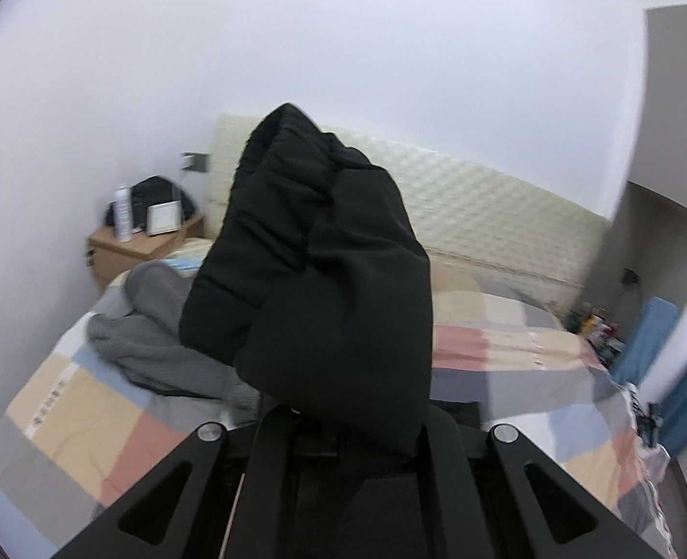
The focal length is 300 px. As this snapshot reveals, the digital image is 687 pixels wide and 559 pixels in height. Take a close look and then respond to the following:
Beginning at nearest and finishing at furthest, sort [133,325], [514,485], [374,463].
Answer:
[514,485] → [374,463] → [133,325]

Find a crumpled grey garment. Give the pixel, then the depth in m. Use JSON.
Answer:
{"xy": [151, 340], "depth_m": 0.530}

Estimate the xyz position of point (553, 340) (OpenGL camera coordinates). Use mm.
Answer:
(712, -212, -824)

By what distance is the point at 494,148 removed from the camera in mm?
948

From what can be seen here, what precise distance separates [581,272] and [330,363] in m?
1.45

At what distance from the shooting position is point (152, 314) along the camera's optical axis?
58.0cm

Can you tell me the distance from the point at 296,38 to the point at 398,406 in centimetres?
123.0

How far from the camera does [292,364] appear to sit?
2.92 inches

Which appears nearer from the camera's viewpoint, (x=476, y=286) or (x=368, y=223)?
(x=368, y=223)

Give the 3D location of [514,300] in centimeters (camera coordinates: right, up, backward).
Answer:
(61.7, -8.0, -95.4)

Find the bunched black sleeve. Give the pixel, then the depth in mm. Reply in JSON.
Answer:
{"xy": [321, 282], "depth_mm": 85}

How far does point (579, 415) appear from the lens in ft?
1.89

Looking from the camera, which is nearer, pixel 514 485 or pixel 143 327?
pixel 514 485

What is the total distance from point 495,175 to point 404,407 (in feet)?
3.60

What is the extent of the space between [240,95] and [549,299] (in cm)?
156.6

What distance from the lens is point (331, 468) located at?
7.0cm

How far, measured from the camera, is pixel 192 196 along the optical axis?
1193 mm

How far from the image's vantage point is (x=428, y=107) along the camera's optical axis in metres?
0.92

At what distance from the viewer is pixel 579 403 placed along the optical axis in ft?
2.01
